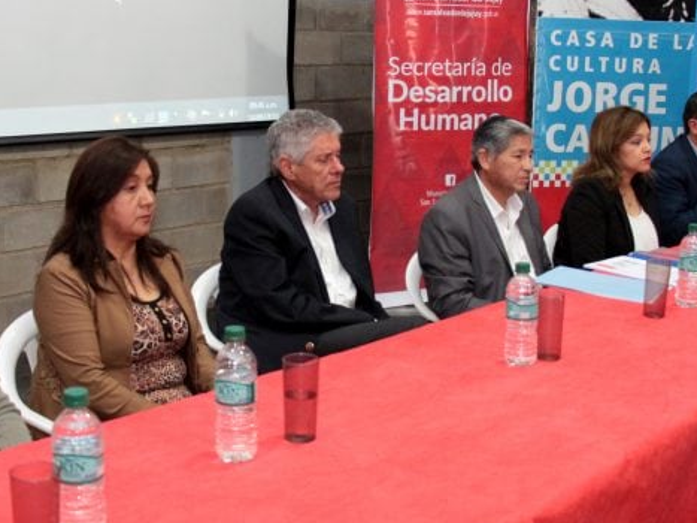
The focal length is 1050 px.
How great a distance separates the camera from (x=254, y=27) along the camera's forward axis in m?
4.35

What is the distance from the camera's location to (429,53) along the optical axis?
4.51 meters

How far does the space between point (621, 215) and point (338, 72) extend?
1758 mm

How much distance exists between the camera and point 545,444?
1743mm

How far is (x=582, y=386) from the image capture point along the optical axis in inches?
81.2

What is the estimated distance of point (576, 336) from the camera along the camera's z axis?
7.99 ft

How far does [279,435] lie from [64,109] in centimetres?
239

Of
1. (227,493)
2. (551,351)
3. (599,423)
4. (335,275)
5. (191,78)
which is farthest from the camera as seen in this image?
(191,78)

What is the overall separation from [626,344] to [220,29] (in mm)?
2461

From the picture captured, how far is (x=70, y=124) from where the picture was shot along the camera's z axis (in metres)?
3.80

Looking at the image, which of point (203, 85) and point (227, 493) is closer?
point (227, 493)

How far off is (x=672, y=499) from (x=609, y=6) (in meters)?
3.56

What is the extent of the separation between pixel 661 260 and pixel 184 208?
229 cm

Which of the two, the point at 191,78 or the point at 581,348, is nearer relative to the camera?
the point at 581,348

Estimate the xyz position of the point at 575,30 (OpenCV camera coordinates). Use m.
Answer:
(1.04, -1.06, 4.87)

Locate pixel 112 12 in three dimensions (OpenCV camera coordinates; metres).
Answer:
(-0.89, -0.94, 3.89)

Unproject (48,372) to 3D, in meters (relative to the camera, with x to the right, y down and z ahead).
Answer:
(-0.70, 0.26, 2.40)

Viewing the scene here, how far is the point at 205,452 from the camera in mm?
1658

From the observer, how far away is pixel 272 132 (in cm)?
308

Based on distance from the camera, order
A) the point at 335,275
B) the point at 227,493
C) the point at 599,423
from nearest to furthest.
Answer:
1. the point at 227,493
2. the point at 599,423
3. the point at 335,275

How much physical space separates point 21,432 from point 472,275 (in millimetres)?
1592

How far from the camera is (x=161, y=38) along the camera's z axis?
4.05 meters

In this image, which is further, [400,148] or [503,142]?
[400,148]
